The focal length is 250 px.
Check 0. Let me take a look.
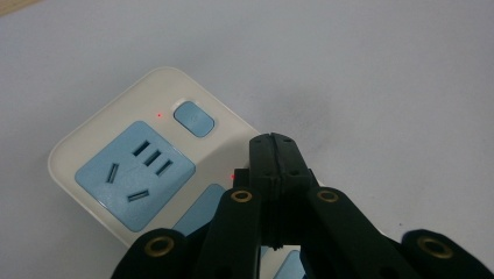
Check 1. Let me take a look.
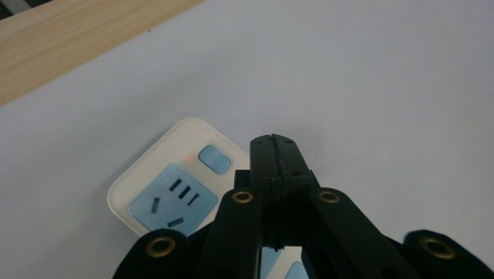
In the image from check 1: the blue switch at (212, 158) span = 2 centimetres
